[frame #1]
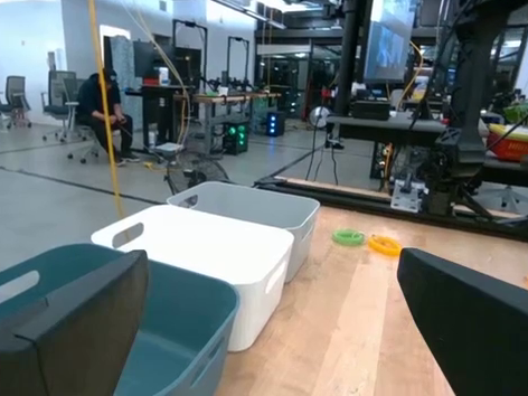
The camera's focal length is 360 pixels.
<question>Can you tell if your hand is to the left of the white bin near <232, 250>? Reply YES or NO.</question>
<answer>NO</answer>
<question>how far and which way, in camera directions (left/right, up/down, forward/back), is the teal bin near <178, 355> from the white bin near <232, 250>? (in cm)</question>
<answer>left: 4.7 centimetres, down: 7.9 centimetres, back: 12.1 centimetres</answer>
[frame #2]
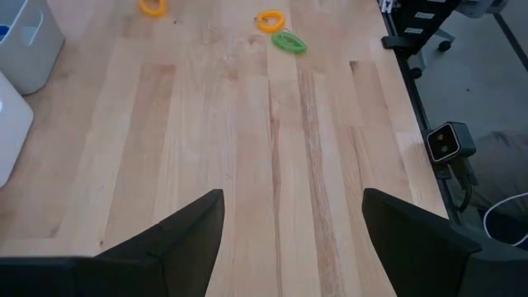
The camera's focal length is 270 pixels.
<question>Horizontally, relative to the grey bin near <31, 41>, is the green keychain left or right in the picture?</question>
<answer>right</answer>
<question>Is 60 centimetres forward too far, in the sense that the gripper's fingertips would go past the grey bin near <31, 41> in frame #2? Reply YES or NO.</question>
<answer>YES</answer>
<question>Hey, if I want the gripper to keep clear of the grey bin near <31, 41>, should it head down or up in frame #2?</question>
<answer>down</answer>
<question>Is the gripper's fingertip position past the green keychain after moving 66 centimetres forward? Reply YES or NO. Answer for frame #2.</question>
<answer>YES</answer>
